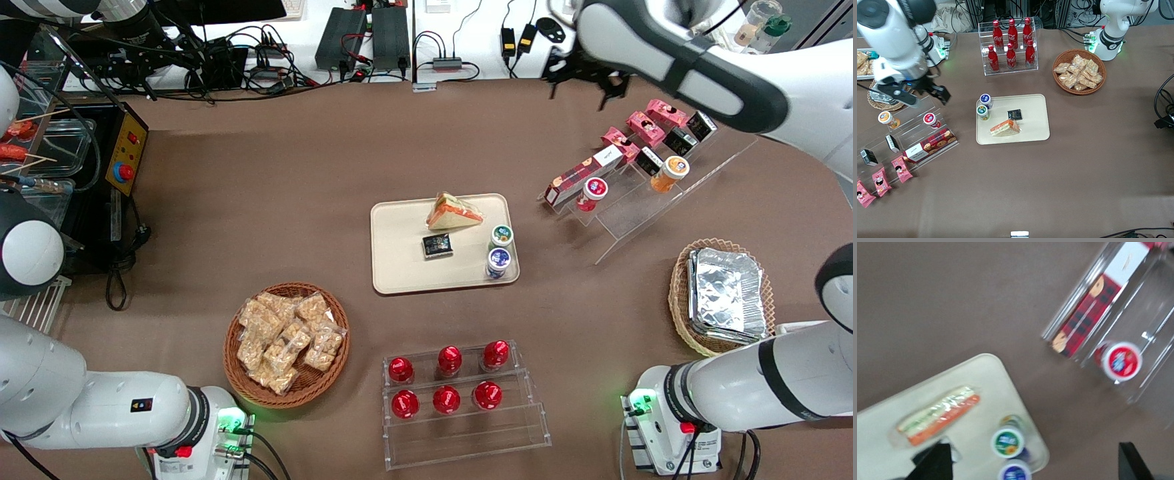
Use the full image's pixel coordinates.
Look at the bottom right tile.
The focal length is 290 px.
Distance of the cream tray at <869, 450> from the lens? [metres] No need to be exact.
0.57m
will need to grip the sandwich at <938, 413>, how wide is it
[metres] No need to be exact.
0.05m
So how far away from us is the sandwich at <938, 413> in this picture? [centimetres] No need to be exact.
50cm
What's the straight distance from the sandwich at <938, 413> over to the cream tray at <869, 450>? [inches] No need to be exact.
8in
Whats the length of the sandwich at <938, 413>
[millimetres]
144mm
